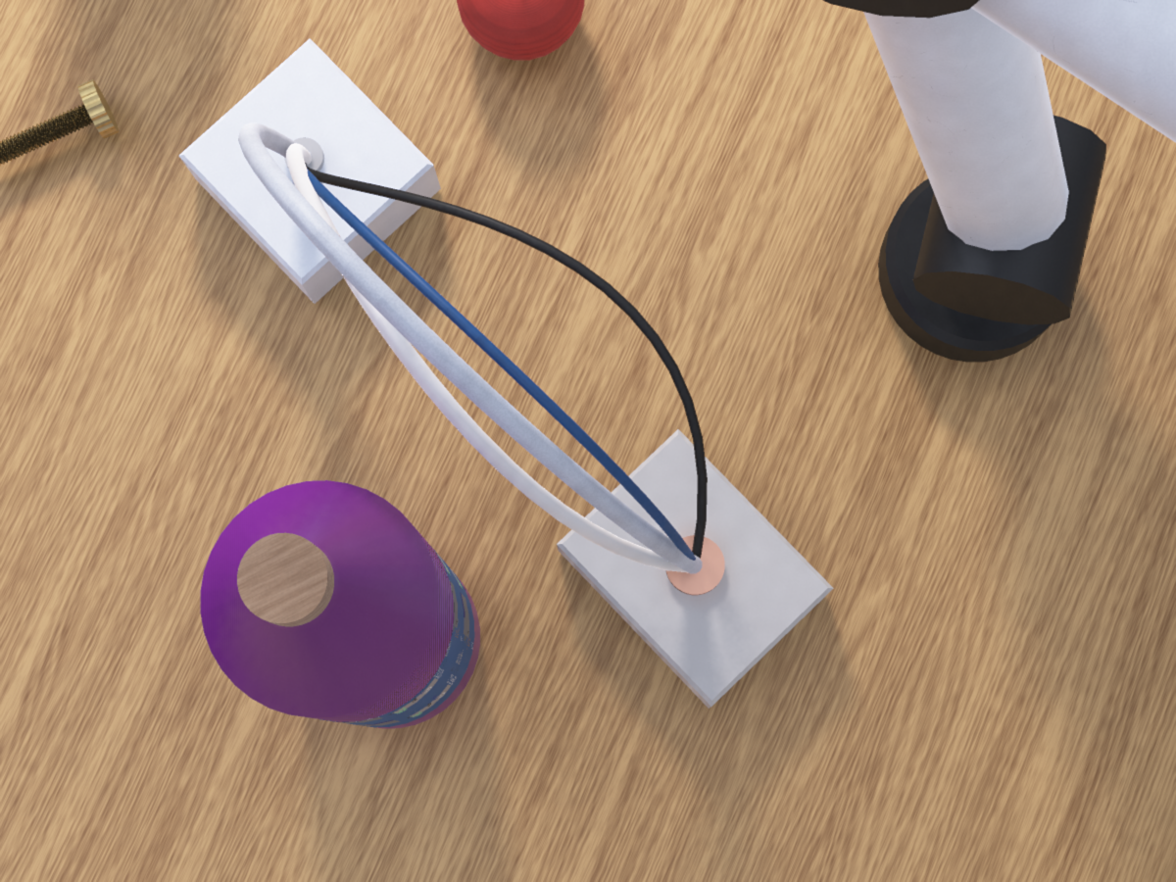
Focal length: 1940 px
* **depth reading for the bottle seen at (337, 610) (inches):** 26.3
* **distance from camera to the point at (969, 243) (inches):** 33.2
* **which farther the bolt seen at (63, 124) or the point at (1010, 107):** bolt seen at (63, 124)
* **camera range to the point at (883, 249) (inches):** 37.6
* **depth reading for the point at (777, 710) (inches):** 37.0
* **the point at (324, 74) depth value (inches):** 37.4
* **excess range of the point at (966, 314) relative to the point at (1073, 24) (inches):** 14.4
